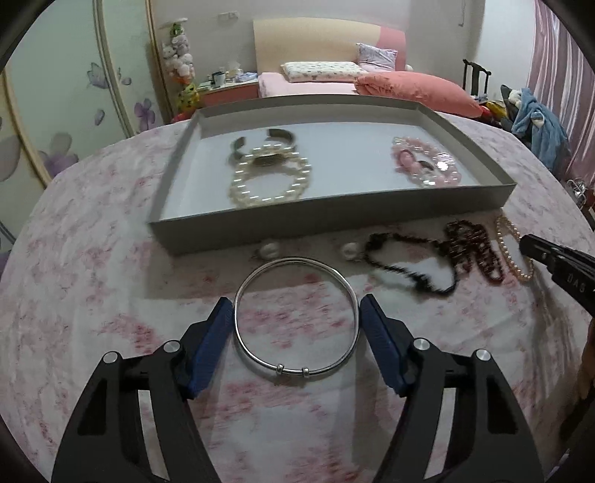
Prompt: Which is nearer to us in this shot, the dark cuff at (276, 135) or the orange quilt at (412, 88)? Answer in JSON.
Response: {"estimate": "dark cuff"}

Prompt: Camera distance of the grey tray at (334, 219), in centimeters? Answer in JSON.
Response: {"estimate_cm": 14.2}

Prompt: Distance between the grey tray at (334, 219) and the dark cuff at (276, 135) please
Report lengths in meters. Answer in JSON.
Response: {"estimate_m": 0.148}

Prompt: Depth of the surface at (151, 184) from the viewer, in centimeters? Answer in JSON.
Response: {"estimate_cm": 20.1}

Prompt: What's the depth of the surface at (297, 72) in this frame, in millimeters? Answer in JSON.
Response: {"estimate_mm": 1365}

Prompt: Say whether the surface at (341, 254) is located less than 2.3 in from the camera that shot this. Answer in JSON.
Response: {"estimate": false}

